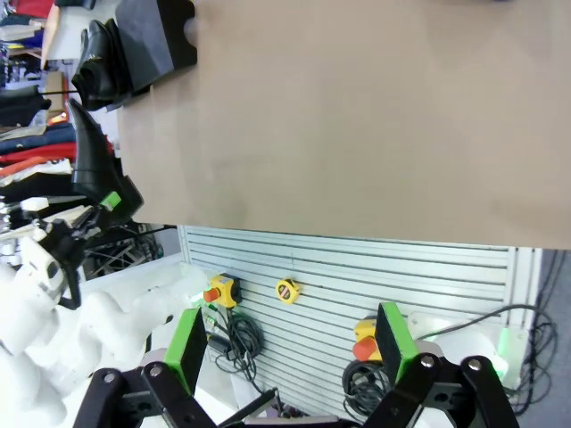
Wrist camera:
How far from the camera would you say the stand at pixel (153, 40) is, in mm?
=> 595 mm
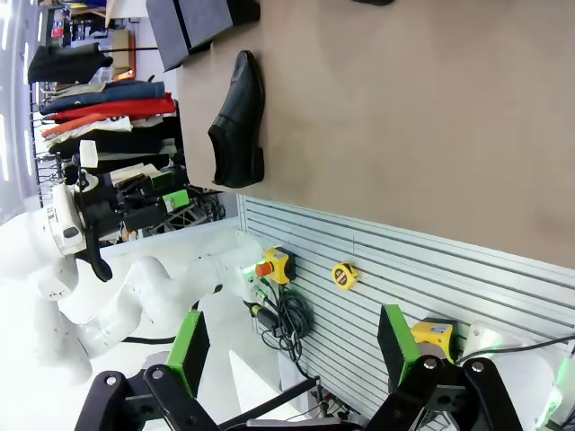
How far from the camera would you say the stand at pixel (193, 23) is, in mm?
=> 627 mm
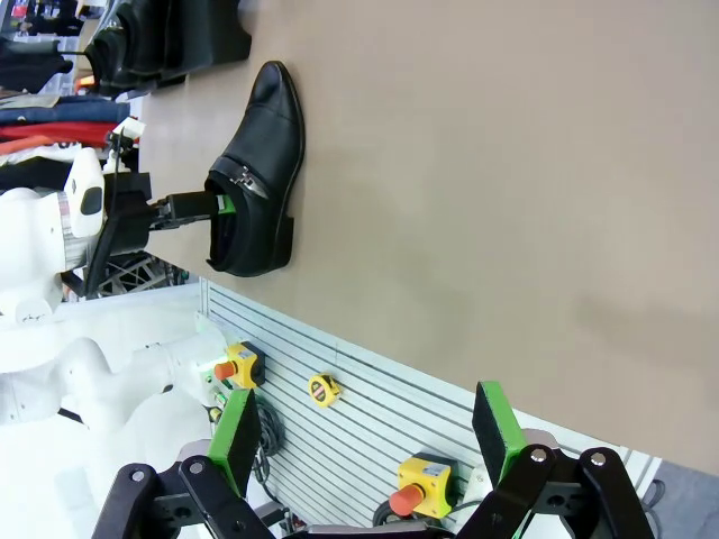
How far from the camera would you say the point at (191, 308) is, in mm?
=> 2063 mm
